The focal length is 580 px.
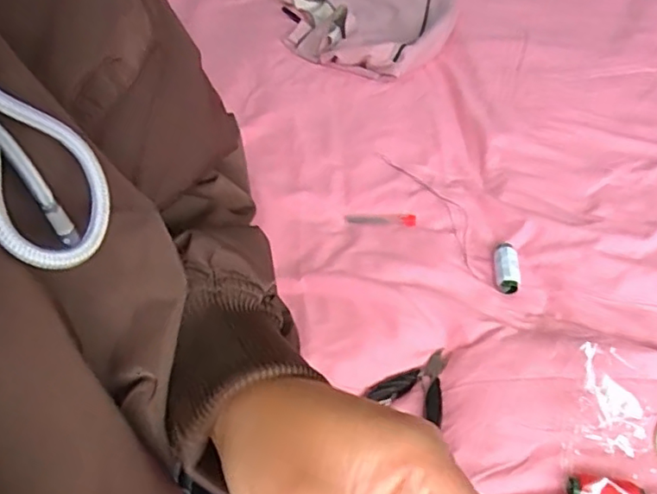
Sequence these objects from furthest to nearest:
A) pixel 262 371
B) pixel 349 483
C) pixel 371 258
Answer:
pixel 371 258, pixel 262 371, pixel 349 483

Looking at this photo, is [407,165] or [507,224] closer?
[507,224]

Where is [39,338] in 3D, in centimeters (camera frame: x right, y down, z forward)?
(-8.7, 2.8, 17.6)

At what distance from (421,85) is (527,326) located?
0.455m

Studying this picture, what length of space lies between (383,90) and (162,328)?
0.724m

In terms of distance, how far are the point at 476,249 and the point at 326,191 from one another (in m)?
0.194

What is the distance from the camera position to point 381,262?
0.623 m

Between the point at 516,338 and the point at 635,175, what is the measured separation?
322 mm

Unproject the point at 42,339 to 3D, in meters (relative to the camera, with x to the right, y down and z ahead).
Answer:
(-0.087, 0.028, 0.176)

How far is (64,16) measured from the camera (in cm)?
18.3

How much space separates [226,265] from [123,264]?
0.055m

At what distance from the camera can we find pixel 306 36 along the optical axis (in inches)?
37.10

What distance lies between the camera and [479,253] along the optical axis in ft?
2.133

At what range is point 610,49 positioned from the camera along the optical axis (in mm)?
933

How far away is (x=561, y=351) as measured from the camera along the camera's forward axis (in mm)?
522

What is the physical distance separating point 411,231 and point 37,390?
1.759 feet

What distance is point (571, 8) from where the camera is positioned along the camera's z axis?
1.046 metres

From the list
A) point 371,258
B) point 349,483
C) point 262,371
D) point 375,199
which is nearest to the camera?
point 349,483

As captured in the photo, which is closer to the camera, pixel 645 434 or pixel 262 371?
pixel 262 371

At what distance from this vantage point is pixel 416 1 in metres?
1.062

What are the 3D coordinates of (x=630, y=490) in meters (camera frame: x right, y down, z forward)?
(0.234, 0.188, 0.435)

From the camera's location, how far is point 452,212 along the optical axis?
689 millimetres

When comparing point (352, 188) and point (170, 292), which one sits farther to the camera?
point (352, 188)
